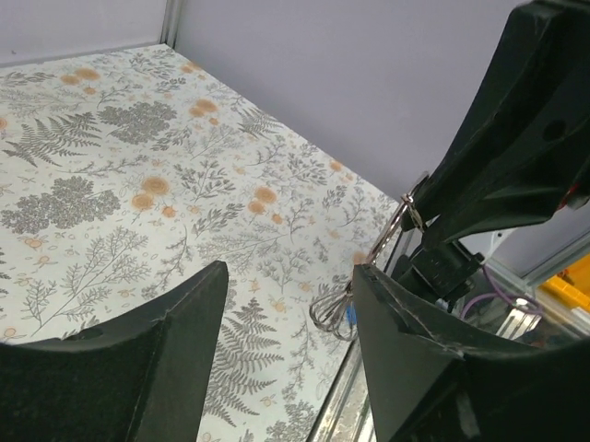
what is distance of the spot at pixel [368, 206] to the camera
735 mm from the camera.

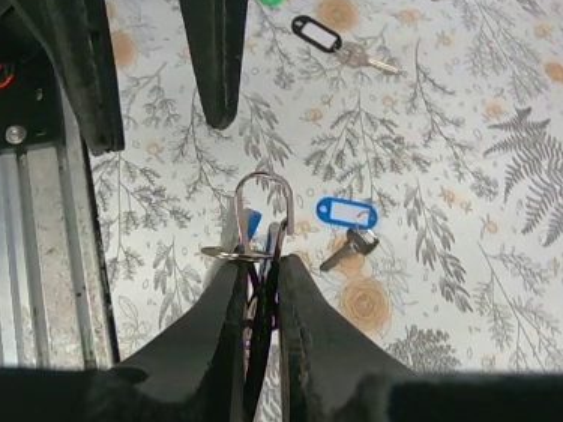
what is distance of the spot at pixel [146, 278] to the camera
427 mm from the camera.

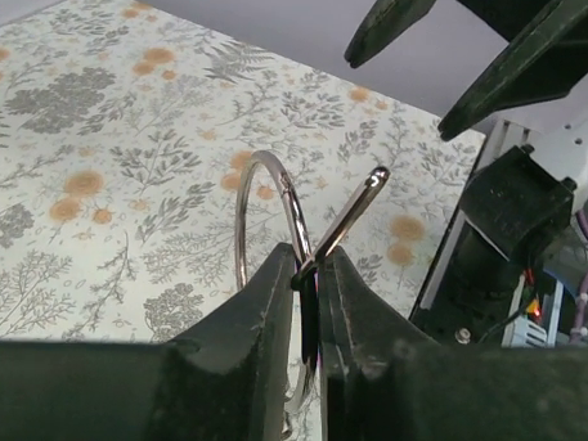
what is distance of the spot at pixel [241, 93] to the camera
696 mm from the camera.

